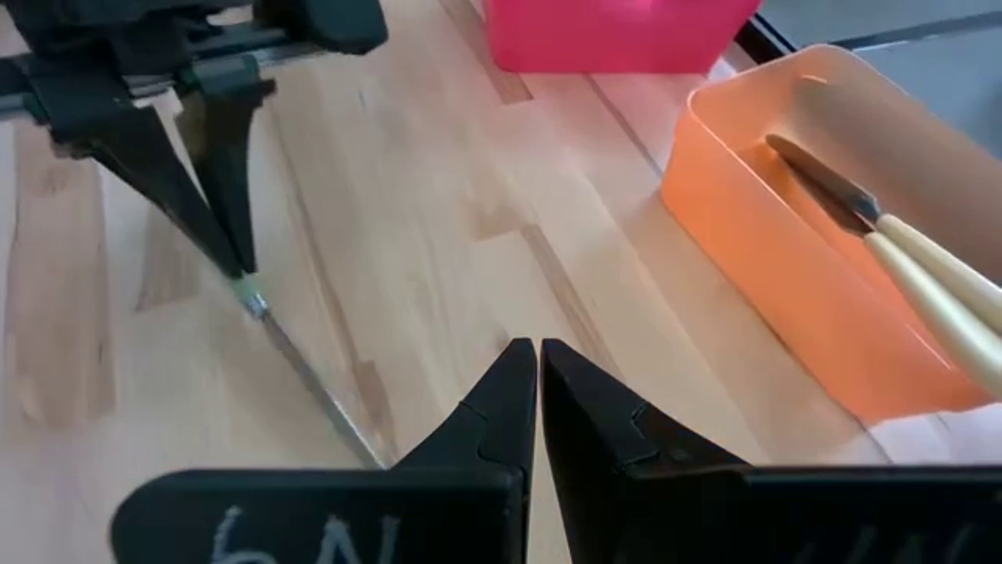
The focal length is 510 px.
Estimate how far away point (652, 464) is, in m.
0.06
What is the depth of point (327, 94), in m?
0.33
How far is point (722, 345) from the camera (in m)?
0.26
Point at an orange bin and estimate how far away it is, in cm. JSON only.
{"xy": [808, 276], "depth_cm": 23.2}
